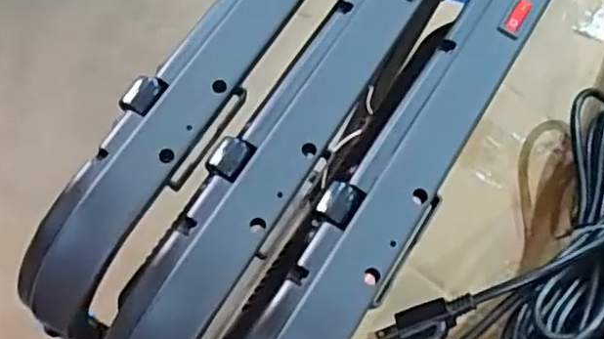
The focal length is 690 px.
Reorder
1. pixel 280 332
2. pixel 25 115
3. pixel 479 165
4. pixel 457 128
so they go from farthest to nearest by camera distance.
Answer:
1. pixel 25 115
2. pixel 479 165
3. pixel 457 128
4. pixel 280 332

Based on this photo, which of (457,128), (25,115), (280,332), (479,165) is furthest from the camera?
(25,115)

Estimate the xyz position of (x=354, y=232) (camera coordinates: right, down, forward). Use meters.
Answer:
(0.027, 0.031, 0.356)

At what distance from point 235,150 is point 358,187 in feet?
0.229

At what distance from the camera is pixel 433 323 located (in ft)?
1.451

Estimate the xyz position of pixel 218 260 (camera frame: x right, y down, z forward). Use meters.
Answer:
(-0.043, 0.046, 0.360)

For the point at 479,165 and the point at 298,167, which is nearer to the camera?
the point at 298,167

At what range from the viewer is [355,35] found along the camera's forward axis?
15.82 inches

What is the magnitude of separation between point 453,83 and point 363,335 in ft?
0.594

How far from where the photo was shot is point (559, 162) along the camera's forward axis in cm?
52.6

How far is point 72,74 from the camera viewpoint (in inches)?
64.55

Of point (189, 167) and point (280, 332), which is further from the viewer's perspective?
point (189, 167)

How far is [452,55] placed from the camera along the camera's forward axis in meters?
0.397

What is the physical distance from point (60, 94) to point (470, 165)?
1341mm

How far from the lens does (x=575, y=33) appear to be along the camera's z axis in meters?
0.552

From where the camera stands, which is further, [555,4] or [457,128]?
[555,4]

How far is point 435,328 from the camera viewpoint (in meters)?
0.442

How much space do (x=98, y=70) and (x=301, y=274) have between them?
1.394 metres

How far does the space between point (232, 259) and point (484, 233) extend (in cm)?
22.2

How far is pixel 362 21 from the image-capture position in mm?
407

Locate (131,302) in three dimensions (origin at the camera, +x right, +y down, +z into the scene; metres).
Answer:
(-0.089, 0.069, 0.368)

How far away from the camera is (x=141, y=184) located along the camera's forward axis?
0.373 meters

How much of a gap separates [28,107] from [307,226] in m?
1.455
